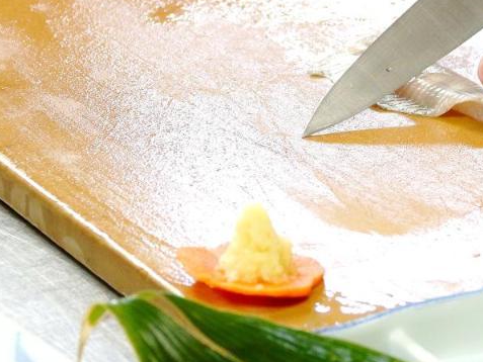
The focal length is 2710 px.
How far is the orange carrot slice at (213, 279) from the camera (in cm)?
80.3
